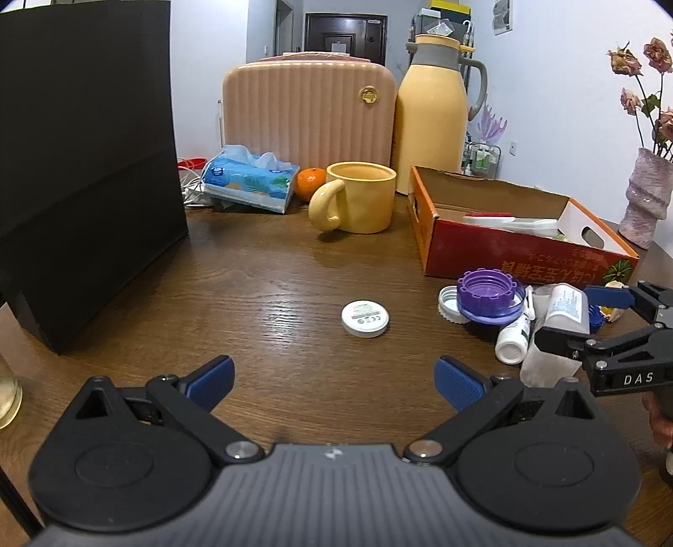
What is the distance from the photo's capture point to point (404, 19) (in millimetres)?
3238

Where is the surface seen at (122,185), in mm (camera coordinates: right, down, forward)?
(-226, -100, 267)

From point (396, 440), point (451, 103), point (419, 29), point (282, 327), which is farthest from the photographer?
point (419, 29)

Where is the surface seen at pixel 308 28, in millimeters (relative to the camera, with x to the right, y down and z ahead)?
(-390, -3688, 3502)

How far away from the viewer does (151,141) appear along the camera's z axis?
290 millimetres

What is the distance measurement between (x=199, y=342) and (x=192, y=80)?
290.7 cm

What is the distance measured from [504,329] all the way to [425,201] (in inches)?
6.98

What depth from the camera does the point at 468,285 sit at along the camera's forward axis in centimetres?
27.0

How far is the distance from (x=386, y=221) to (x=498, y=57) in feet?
7.54

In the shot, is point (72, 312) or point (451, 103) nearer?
point (72, 312)

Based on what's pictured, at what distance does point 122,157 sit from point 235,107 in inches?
11.06

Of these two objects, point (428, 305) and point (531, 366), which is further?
point (428, 305)

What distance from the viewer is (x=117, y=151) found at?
0.24m

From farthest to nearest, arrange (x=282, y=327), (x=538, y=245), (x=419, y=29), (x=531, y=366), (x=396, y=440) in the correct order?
1. (x=419, y=29)
2. (x=538, y=245)
3. (x=282, y=327)
4. (x=531, y=366)
5. (x=396, y=440)

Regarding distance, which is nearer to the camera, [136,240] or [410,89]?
[136,240]

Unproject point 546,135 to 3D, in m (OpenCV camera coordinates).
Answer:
(1.104, -0.758, 1.239)

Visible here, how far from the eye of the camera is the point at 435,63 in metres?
0.43

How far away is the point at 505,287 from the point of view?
0.823 ft

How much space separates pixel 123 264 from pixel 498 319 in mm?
382

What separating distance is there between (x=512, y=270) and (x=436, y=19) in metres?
3.07

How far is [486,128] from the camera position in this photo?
2.04 metres

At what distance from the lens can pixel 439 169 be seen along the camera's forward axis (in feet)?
1.70

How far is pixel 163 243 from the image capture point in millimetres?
358
